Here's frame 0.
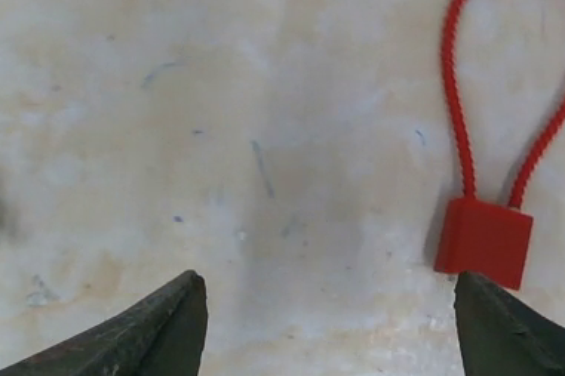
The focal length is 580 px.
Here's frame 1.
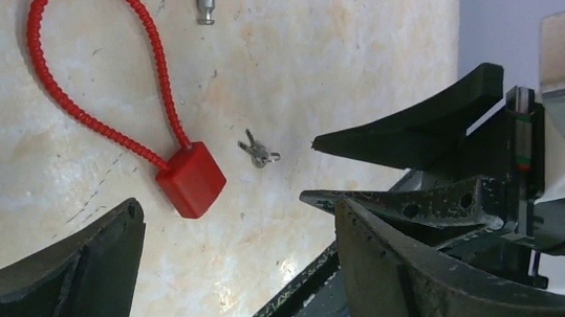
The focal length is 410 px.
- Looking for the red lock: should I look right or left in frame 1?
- left
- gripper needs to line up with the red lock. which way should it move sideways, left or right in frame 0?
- right
